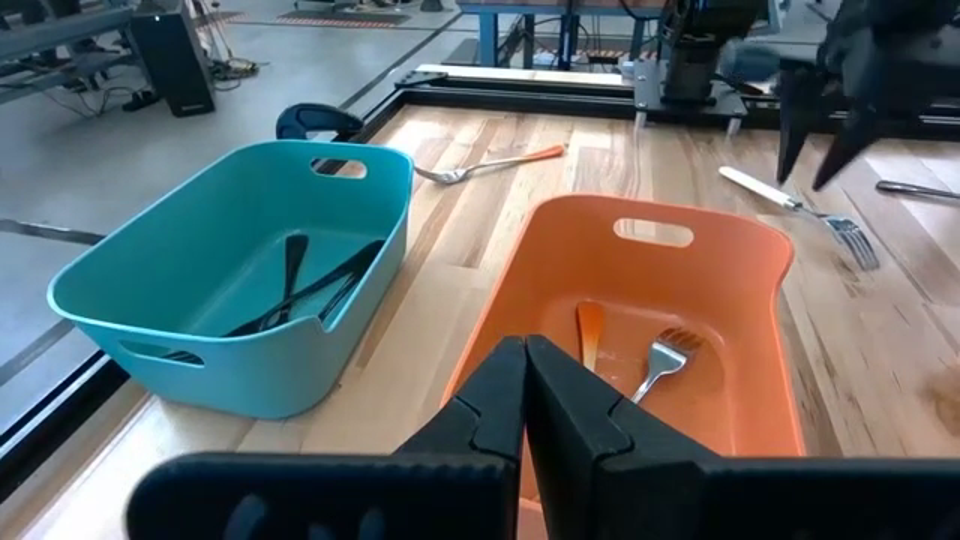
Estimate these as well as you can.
how much do we shift the wrist sideways to center the fingers on the orange bin at [701, 285]
Reply in plain English.

Best guess: 0.128 metres to the right.

Hey, is the hand aimed at the orange handle at [588, 308] to within about 0.05 metres?

nope

Distance from the jaw tips to the orange bin at [701, 285] along the approach axis? Reply in plain English.

Approximately 0.191 metres.

